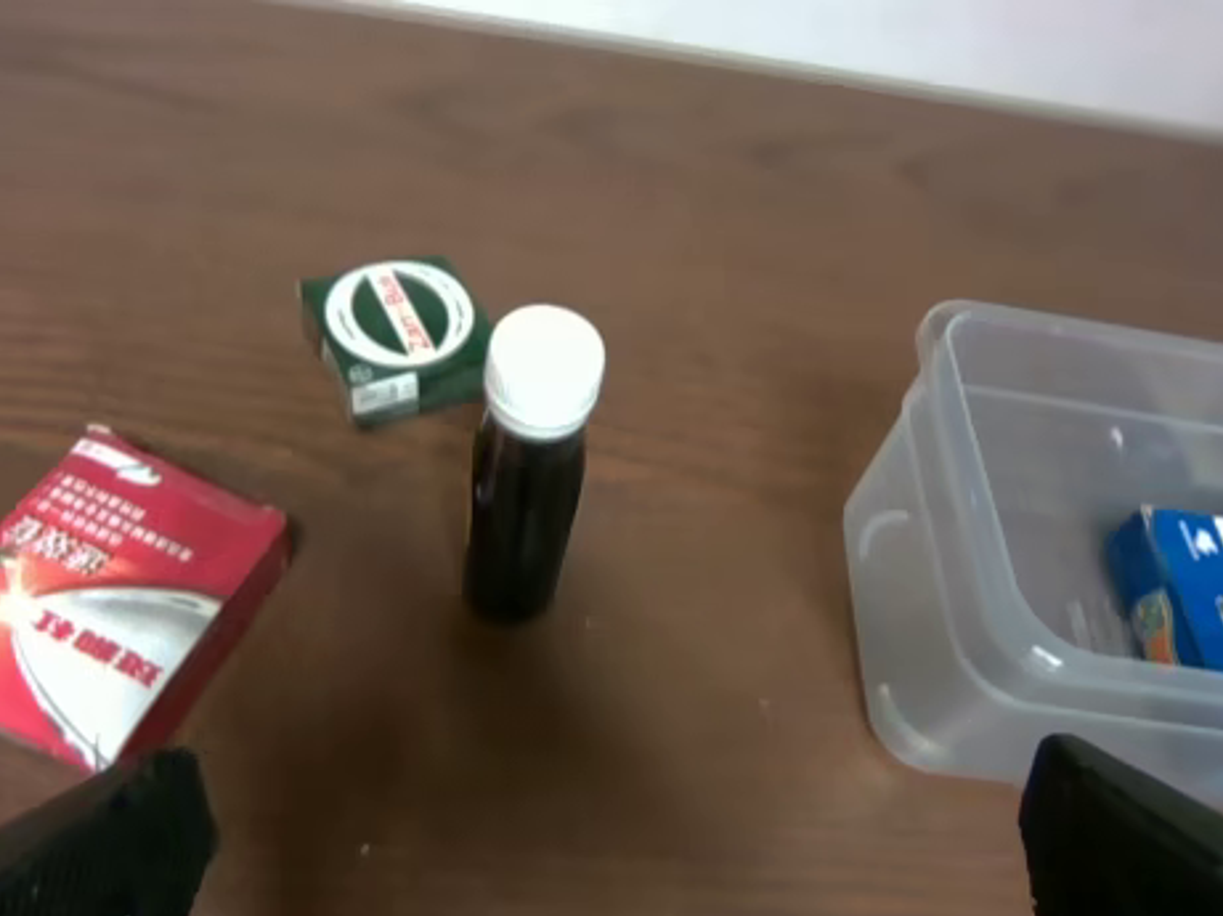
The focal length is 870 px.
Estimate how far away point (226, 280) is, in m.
0.366
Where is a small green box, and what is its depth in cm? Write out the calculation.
Pixel: (396, 322)
Opposite edges: (323, 356), (485, 316)
Size in pixels = sqrt((485 - 323)^2 + (356 - 316)^2) = 167 px
Physical size ≈ 6.4 cm
Depth = focal length * physical size / size in pixels = 870 * 6.4 / 167 = 33.3 cm
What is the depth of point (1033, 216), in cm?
50.7
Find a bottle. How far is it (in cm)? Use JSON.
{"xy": [545, 362], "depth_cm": 21.5}
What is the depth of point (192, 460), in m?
0.311
